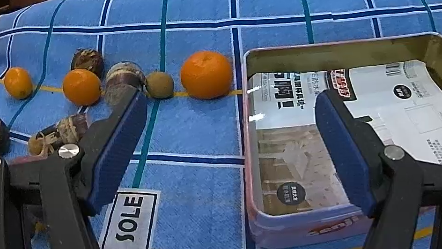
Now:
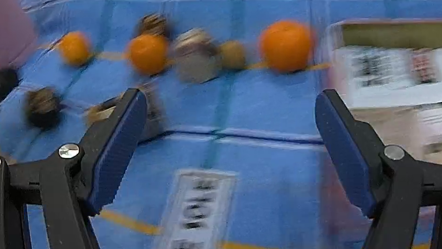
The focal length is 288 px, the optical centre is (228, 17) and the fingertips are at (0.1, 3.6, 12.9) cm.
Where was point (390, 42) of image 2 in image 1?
[307, 65]
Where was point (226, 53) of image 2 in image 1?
[152, 83]
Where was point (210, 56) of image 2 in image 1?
[137, 86]
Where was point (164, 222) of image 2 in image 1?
[104, 234]
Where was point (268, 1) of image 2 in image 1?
[193, 32]
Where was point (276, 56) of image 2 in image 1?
[197, 85]
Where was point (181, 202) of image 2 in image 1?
[117, 217]
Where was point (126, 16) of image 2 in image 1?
[64, 50]
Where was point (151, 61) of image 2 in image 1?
[85, 93]
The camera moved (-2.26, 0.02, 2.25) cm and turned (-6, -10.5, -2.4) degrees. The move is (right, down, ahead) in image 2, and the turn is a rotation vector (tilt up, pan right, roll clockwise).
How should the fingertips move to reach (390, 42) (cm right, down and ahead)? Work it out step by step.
Same point in image 1: (307, 65)
Lens distortion: too large to triangulate
Estimated depth ~ 22.4 cm
Right of the camera ~ 14.2 cm
Down from the camera ~ 2.2 cm
From the fingertips = (right, down, depth) - fingertips = (14.2, 2.2, 22.4) - (0.1, 3.6, 12.9) = (14.1, -1.4, 9.5) cm
Between the fingers? no
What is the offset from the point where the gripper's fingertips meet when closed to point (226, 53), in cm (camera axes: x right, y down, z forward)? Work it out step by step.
Same point in image 1: (152, 83)
Lens distortion: too large to triangulate
Estimated depth ~ 24.8 cm
Right of the camera = (x - centre x) * depth / focal length = (226 - 228) * 24.8 / 288 = -0.2 cm
Down from the camera = (y - centre y) * depth / focal length = (53 - 17) * 24.8 / 288 = 3.1 cm
From the fingertips = (right, down, depth) - fingertips = (-0.2, 3.1, 24.8) - (0.1, 3.6, 12.9) = (-0.3, -0.5, 11.9) cm
Between the fingers? no
